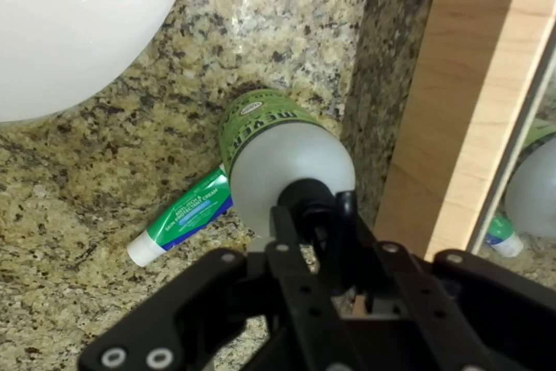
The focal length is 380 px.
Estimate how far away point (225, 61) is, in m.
0.274
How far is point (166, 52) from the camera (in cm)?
26.5
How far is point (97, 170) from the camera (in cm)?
29.3
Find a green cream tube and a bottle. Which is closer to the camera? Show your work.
Green cream tube: pixel (206, 201), depth ≈ 30.3 cm
Bottle: pixel (279, 150), depth ≈ 18.2 cm
Depths: 18.2 < 30.3
Closer: bottle
